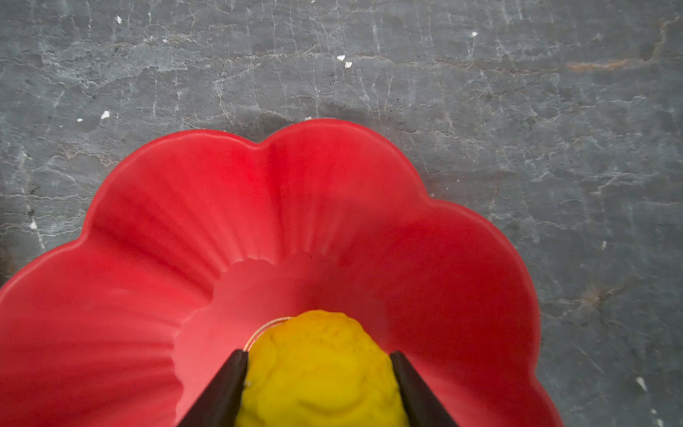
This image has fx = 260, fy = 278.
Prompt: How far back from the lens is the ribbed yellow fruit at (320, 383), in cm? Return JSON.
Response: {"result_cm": 7}

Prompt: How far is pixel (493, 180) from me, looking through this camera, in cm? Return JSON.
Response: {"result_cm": 19}

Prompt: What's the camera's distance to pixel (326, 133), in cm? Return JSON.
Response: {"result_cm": 13}

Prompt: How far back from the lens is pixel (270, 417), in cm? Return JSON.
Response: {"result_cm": 7}

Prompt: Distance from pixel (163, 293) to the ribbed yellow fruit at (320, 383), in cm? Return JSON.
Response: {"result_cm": 11}

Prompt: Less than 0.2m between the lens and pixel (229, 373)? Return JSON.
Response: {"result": true}

